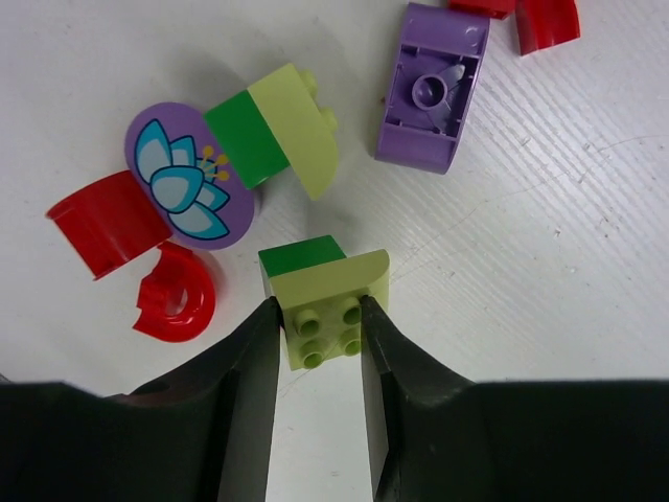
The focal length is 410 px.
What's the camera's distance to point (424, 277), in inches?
Around 8.1 in.
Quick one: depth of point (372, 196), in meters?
0.195 m from the camera.
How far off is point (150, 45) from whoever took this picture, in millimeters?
I'd estimate 186 mm.
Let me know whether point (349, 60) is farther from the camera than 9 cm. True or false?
True.
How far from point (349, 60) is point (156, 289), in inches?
approx 5.7 in
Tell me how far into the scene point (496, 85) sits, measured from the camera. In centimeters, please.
I'd say 17.1 cm.
